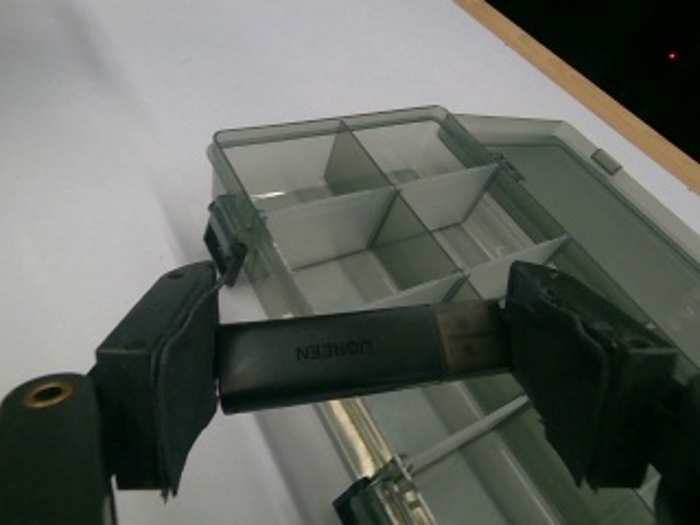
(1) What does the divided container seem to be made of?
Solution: It seems to be made of see-through plastic.
(2) Please report the distance between the lens and the point at 294,208.
Solution: 0.181 meters
(3) What's the camera depth reading for the point at 55,261?
Solution: 0.185 meters
(4) the depth at the point at 543,320?
Solution: 0.077 meters
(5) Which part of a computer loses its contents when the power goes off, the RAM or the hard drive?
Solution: The RAM
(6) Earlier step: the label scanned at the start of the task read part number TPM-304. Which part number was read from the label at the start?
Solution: TPM-304
(7) Please report the distance between the lens and the black USB stick at 342,353.
Solution: 0.082 meters
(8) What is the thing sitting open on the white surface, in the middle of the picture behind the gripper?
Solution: A clear compartment box
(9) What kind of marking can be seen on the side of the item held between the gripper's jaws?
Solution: Printed brand lettering
